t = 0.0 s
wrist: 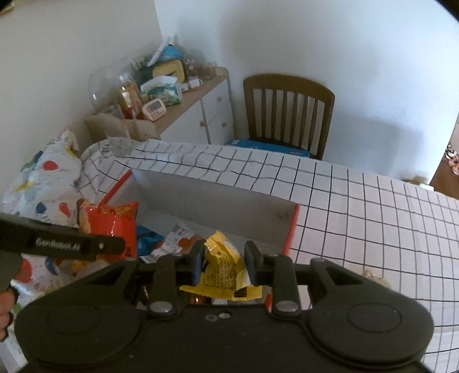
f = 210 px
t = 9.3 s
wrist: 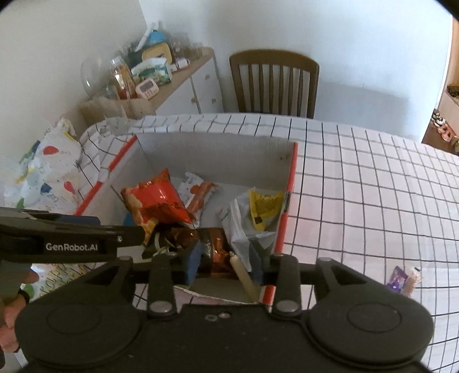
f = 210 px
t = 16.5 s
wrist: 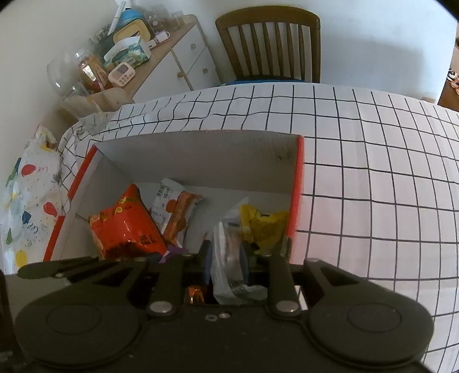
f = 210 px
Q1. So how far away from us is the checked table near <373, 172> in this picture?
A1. 22.6 cm

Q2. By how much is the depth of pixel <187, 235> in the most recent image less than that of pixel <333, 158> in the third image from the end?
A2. 77.6 cm

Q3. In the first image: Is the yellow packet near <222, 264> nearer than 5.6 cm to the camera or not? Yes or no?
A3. no

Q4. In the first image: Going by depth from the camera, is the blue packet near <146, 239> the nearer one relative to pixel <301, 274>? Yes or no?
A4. no

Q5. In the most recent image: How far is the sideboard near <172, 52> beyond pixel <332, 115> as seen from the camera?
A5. 31.1 cm

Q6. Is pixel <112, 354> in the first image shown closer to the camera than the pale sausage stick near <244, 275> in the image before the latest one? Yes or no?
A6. yes

